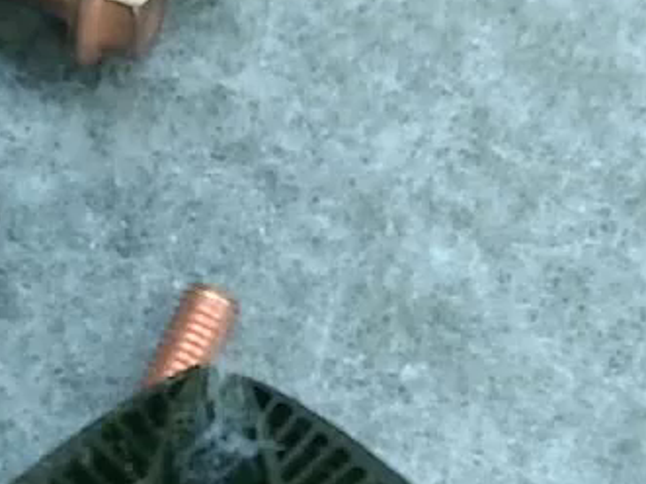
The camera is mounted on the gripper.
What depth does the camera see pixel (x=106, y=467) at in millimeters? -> 103
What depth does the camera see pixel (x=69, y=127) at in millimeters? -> 135
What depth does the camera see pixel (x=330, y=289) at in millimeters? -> 139
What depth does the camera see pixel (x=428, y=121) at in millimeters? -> 144
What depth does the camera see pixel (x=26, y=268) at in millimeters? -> 132
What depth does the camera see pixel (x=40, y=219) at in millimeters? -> 133
